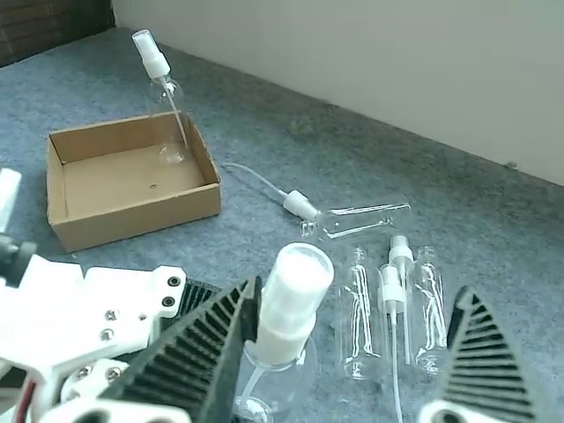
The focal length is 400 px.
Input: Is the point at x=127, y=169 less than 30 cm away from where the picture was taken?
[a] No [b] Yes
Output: a
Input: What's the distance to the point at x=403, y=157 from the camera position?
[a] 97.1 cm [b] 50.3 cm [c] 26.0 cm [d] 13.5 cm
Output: b
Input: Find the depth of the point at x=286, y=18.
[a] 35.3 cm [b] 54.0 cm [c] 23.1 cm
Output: b
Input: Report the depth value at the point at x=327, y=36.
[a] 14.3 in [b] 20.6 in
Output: b
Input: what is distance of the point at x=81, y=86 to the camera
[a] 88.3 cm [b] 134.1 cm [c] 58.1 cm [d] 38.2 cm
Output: c
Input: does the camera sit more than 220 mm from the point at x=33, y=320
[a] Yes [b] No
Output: b
